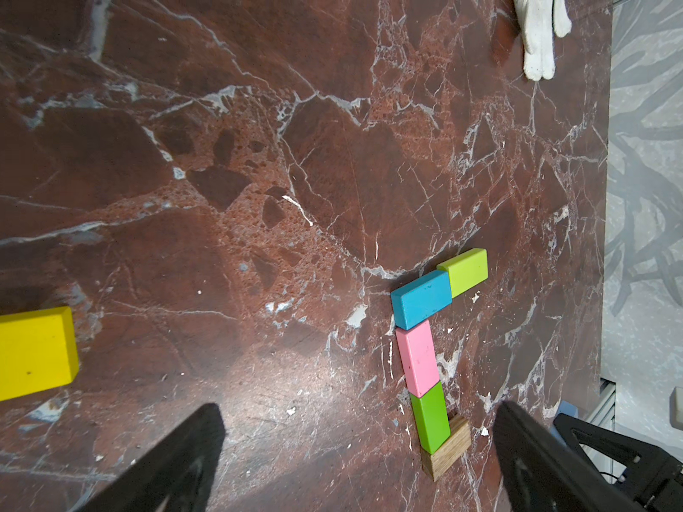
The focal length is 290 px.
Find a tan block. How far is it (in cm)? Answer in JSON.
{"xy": [438, 461], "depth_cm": 27.8}
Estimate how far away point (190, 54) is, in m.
0.154
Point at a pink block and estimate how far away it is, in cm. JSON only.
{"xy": [415, 344], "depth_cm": 24.8}
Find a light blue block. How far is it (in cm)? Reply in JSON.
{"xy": [418, 299], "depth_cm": 24.6}
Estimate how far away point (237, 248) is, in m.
0.174
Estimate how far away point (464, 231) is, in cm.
29.9
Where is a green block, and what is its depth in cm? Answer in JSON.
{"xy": [430, 406], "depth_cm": 26.5}
